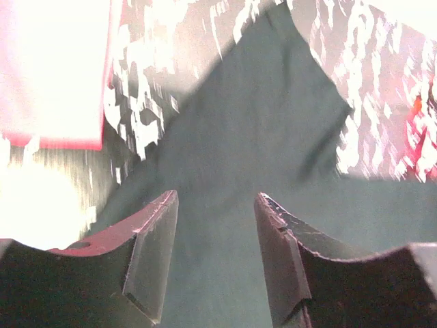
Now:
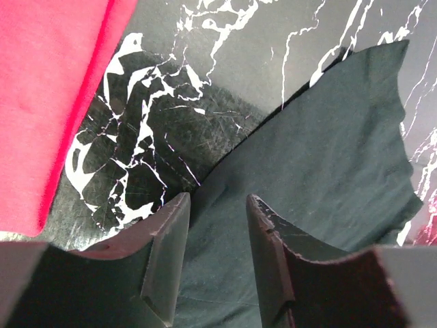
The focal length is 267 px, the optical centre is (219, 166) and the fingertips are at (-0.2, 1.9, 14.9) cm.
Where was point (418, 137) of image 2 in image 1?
[330, 58]
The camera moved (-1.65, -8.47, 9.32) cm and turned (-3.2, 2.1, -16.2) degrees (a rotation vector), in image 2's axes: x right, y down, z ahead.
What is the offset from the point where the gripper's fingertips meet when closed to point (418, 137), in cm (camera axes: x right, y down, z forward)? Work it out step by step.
In image 1: (330, 58)
Lens distortion: small
With the camera's turn undone = (330, 58) rotated by (3.2, -2.1, 16.2) degrees = (349, 77)
Shift in x = 349 - 418 = -69 px
Pixels from centre = 349 - 219 = 130 px
Depth = (focal length * move right - pixels from centre * move ahead) / shift = (267 * (-1.65) - 130 * 9.32) / (-69) = (-440.55 - 1211.6) / (-69) = -1652.15 / (-69) = 23.9 cm
Right of the camera ~ 18.0 cm
Down from the camera ~ -2.7 cm
From the fingertips = (right, down, depth) - fingertips = (18.0, -2.7, 23.9) - (-0.2, 1.9, 14.9) = (18.2, -4.6, 9.0) cm
Would closing now pinch that exact spot? no
